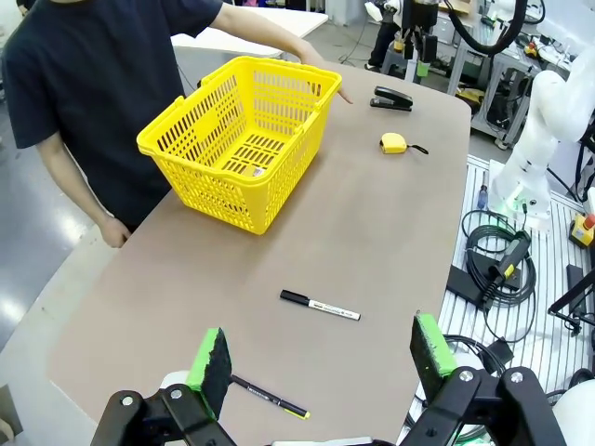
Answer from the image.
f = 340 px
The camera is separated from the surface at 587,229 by 74.4 cm.
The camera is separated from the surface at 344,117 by 85.9 cm.
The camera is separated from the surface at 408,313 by 54.2 cm.
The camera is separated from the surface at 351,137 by 80.9 cm.
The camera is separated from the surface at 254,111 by 77.8 cm.
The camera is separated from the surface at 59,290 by 148.7 cm.
